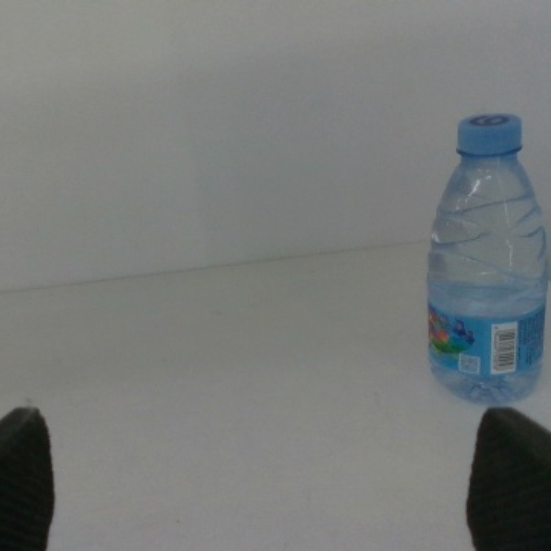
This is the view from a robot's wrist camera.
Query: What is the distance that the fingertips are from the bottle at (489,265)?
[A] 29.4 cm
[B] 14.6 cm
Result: A
